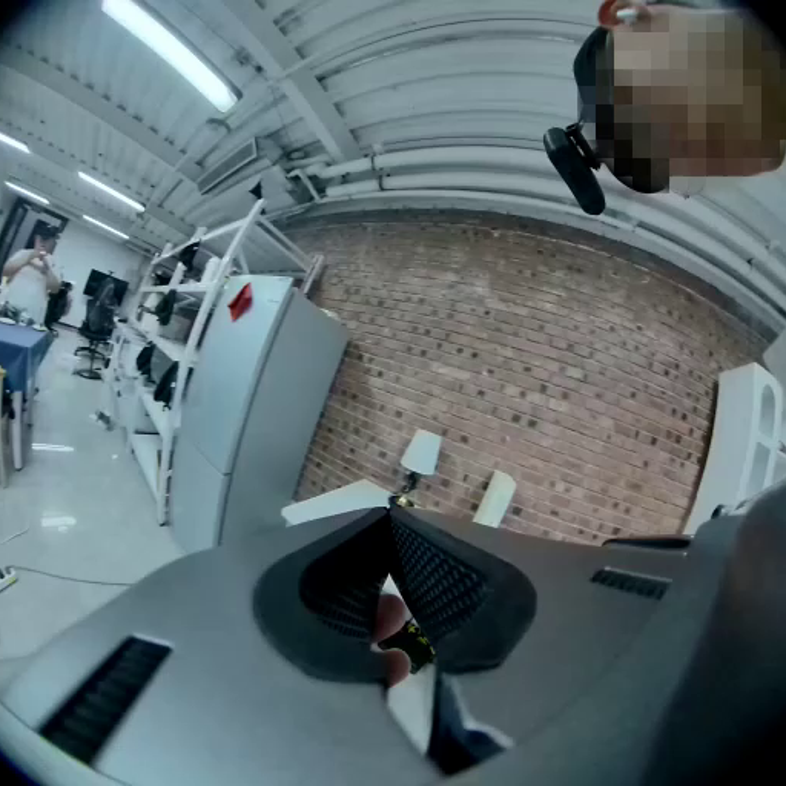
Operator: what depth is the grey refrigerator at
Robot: The distance between the lens and the grey refrigerator is 875 mm.
